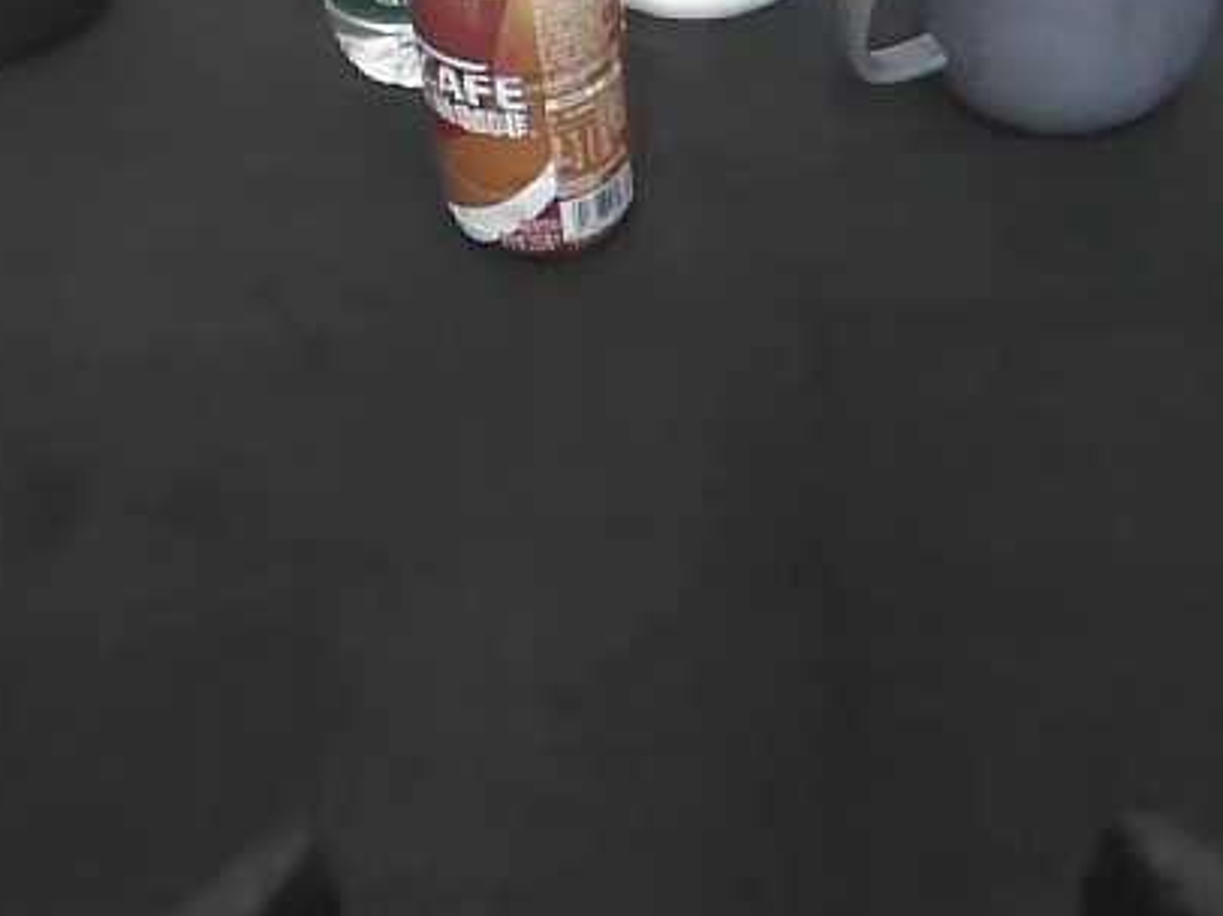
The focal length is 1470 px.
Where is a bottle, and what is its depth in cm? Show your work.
Pixel: (522, 37)
Edge pixels: (435, 111), (624, 100)
Size in the image = √((624 − 435)² + (111 − 100)²) = 189 px
Actual size ≈ 4.5 cm
Distance from the camera = focal length × actual size / size in the image = 1470 × 4.5 / 189 = 35.0 cm
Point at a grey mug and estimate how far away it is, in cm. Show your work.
Pixel: (1043, 43)
Edge pixels: (844, 46), (1203, 46)
Size in the image = 1203 − 844 = 359 px
Actual size ≈ 9.4 cm
Distance from the camera = focal length × actual size / size in the image = 1470 × 9.4 / 359 = 38.5 cm
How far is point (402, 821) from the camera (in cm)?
27.4
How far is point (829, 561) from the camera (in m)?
0.308
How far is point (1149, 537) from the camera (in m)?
0.308
